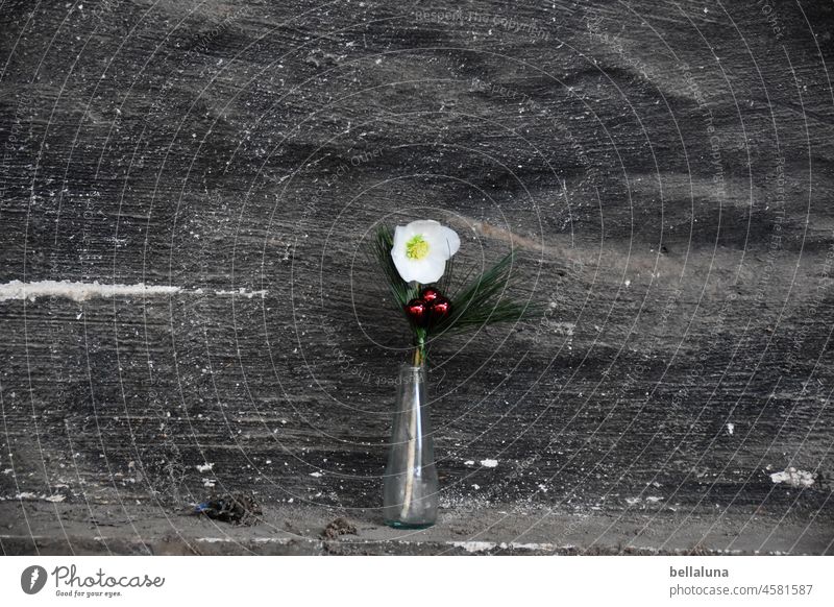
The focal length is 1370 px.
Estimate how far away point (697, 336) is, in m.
1.36
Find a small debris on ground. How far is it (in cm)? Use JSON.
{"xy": [230, 508], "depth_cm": 131.0}
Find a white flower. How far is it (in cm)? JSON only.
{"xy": [423, 249], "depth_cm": 129.6}
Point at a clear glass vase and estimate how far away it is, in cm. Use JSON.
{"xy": [410, 456], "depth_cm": 128.0}
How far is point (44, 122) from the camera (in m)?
1.32
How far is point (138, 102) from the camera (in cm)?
132.5
